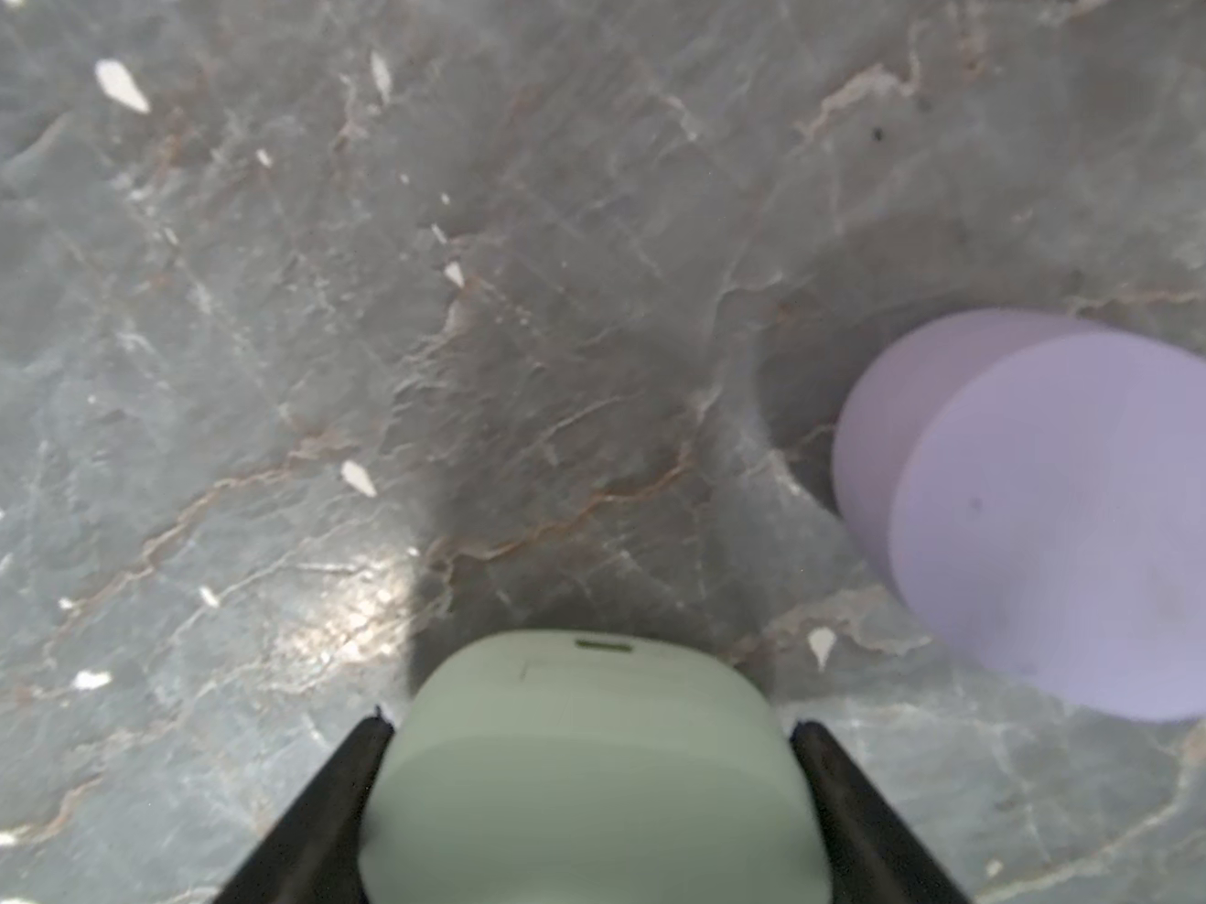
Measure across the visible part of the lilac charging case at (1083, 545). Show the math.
True size: about 4.0 cm
Endpoints: (1028, 683), (1165, 344)
Apparent size = sqrt((1165 - 1028)^2 + (683 - 344)^2) = 366 px
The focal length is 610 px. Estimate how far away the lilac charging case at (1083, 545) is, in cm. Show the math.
Distance = focal length * true size / apparent size = 610 * 4.0 / 366 = 6.7 cm
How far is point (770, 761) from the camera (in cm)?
7.6
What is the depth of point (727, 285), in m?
0.087
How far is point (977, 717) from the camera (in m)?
0.107
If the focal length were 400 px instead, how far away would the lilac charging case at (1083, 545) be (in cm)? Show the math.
Distance = focal length * true size / apparent size = 400 * 4.0 / 366 = 4.4 cm
